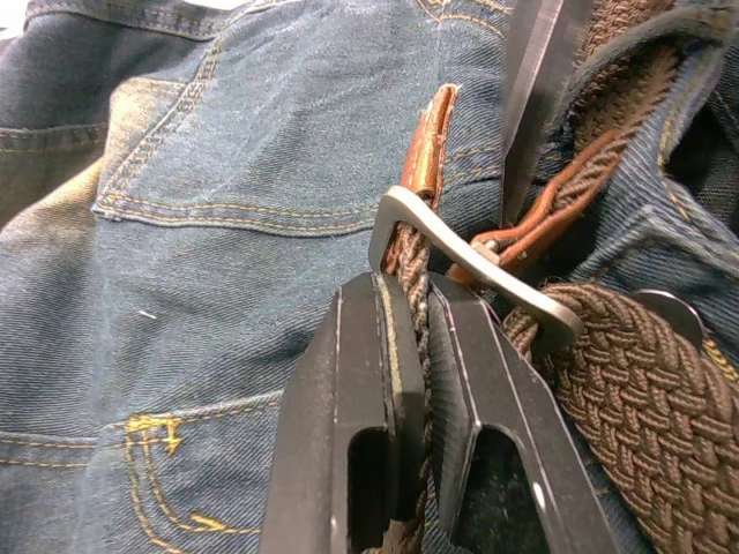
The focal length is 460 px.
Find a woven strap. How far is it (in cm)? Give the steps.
Position in the image: (652, 409)
Edges: (593, 452), (718, 369)
Span in pixels = sqrt((718 - 593)^2 + (452 - 369)^2) = 150 px
True span: about 2.7 cm
Depth = focal length * true span / span in pixels = 460 * 2.7 / 150 = 8.3 cm
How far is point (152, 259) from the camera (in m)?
0.15
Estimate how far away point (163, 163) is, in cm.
17.8
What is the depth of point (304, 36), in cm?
19.4
